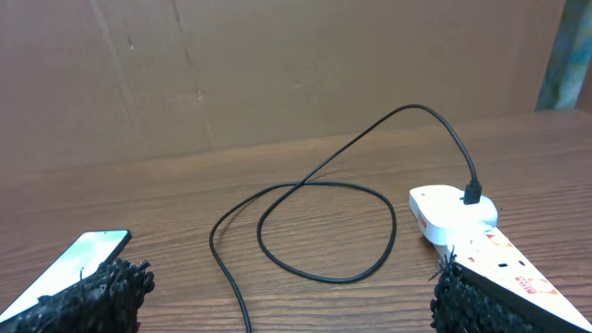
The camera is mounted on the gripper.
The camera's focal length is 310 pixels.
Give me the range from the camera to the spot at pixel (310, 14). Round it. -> 0.53 metres
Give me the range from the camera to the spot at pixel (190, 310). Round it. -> 0.30 metres
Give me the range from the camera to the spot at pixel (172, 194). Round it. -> 0.51 metres
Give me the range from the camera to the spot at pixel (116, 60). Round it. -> 0.57 metres
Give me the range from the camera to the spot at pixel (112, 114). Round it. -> 0.61 metres
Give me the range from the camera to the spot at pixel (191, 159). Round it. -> 0.62 metres
